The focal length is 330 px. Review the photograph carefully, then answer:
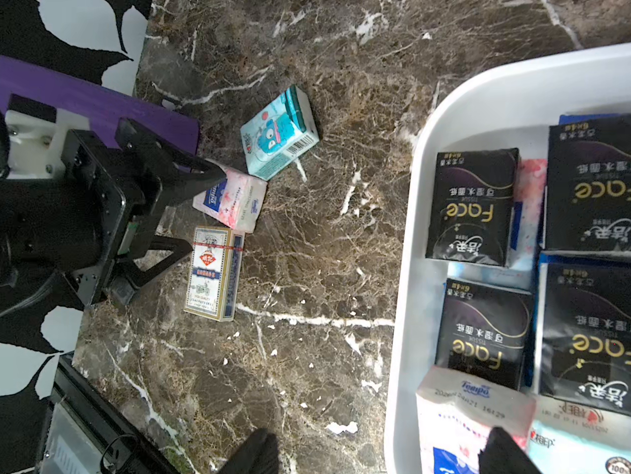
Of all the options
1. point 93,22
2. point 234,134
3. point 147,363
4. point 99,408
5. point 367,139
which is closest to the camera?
point 367,139

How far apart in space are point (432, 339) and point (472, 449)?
0.222 feet

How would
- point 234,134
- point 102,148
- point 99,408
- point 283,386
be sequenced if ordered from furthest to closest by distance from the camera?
point 99,408, point 234,134, point 283,386, point 102,148

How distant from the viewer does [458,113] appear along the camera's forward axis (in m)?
0.186

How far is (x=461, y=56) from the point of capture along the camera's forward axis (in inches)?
9.82

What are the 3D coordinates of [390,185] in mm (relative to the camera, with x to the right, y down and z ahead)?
(64, -40, 273)

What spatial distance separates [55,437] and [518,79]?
2.391 feet

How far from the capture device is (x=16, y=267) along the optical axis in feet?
0.681

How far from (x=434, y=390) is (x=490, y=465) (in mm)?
86

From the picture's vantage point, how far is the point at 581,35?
19.9 centimetres

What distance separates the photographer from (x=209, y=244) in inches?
14.83

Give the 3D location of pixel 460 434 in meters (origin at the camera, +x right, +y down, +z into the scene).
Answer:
(0.068, 0.086, 0.144)

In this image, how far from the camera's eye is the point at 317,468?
28.4 centimetres

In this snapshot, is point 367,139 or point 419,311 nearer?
point 419,311

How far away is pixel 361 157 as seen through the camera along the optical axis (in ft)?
0.968

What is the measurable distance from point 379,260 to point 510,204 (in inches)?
4.78

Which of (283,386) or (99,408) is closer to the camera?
(283,386)

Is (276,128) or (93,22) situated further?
(93,22)

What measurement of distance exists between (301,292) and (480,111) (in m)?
0.207

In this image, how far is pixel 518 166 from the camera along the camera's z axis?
170 millimetres

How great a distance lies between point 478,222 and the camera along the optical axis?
17.3cm

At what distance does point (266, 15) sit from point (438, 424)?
41.2 centimetres

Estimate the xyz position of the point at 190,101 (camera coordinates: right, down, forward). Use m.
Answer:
(-0.152, -0.158, 0.464)
